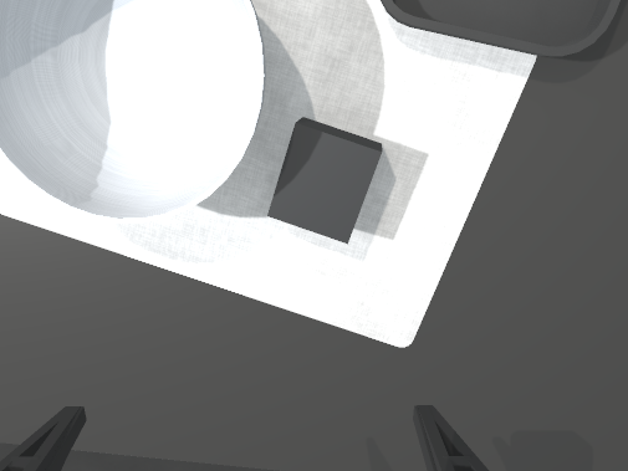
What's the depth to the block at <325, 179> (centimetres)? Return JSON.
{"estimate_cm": 33.9}
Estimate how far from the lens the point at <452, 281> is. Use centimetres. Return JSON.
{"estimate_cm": 38.8}
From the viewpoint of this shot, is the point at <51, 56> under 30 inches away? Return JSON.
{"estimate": true}
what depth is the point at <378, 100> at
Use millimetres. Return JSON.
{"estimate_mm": 354}
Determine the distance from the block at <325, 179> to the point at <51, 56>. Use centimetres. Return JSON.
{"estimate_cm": 20.0}
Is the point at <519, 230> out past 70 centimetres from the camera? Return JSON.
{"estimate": false}
